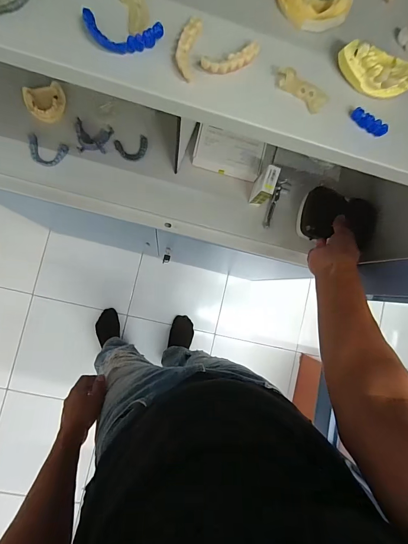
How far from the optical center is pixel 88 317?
143.8 cm

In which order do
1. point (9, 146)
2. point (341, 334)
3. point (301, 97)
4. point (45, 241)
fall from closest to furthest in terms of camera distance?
point (301, 97), point (341, 334), point (9, 146), point (45, 241)

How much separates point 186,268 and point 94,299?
0.47 m

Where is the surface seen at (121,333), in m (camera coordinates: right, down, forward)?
(-0.342, 0.257, 1.271)

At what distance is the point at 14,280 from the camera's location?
50.13 inches

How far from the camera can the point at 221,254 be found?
4.409ft

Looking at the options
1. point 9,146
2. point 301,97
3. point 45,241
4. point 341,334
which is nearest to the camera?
point 301,97

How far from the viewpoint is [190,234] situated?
2.135ft

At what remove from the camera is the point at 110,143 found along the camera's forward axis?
23.94 inches

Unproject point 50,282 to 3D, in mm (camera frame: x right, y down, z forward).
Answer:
(-662, 46, 1312)

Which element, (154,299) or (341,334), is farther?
(154,299)

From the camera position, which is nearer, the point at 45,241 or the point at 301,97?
the point at 301,97

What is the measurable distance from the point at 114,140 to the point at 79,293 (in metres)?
0.95

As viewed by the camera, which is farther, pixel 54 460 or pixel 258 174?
pixel 258 174

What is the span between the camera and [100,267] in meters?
1.41

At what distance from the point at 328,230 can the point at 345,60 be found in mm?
392

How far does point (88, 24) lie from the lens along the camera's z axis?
0.724 feet

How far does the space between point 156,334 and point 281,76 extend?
115.9cm

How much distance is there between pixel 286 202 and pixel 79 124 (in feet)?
1.45

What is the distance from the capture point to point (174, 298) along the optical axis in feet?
4.31

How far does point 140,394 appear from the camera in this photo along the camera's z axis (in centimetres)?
53.1

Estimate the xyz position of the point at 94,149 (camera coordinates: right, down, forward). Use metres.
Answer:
(-0.216, -0.242, 0.602)

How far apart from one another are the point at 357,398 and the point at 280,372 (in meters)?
1.04
